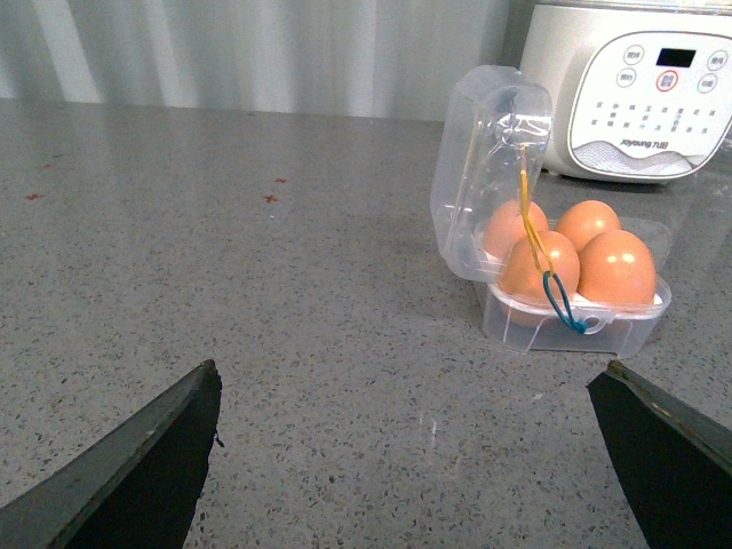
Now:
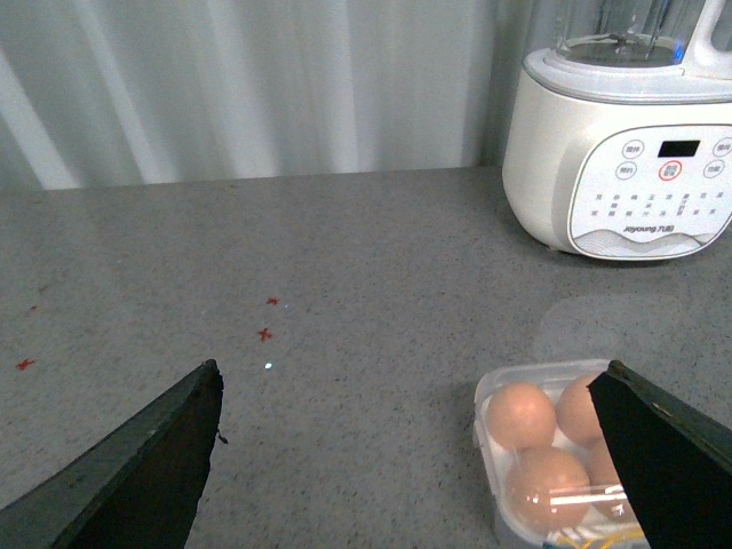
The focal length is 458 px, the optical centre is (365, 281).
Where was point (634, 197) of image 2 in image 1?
[632, 107]
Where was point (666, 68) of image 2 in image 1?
out of view
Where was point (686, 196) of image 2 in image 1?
[681, 110]
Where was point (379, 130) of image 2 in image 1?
[394, 75]
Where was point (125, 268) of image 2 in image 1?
[140, 151]
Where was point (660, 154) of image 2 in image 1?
[658, 63]
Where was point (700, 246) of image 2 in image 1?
[692, 168]
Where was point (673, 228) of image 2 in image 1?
[666, 145]
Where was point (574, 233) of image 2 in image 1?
[574, 144]
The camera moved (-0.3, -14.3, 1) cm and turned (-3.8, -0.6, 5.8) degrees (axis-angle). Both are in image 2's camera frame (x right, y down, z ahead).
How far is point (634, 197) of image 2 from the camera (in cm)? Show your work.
Match in image 1: (632, 107)
Lens distortion: small
Corrected for the turn = (632, 107) rotated by (3.8, 0.6, -5.8) degrees = (625, 42)
Shift in y = 42 − 197 = -155 px
Pixels from centre = 42 − 281 = -239 px
Depth = (focal length × move down − pixels from centre × move ahead) ÷ shift = (458 × (-14.3) − (-239) × 1) ÷ (-155) = (-6549.4 − (-239)) ÷ (-155) = -6310.4 ÷ (-155) = 40.7 cm
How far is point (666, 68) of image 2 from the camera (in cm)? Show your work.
Match in image 1: out of view, so can't triangulate
Estimated depth ≈ 38.5 cm
